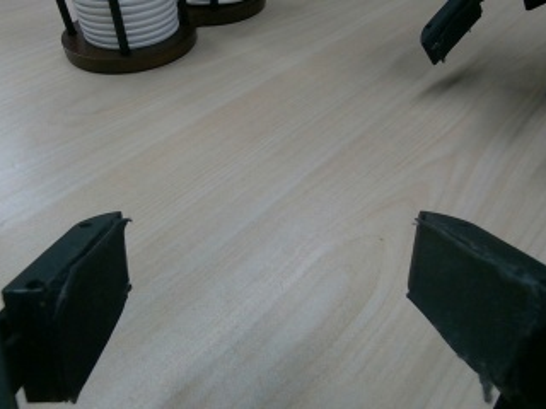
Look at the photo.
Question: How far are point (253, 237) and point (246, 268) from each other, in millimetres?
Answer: About 16 millimetres.

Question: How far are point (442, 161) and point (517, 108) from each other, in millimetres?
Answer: About 76 millimetres.

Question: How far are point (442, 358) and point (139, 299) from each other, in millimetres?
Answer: About 113 millimetres.

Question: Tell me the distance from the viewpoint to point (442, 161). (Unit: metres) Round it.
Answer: About 0.20 metres.

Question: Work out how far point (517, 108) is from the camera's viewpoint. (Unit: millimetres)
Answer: About 237 millimetres.

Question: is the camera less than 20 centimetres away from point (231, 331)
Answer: Yes.

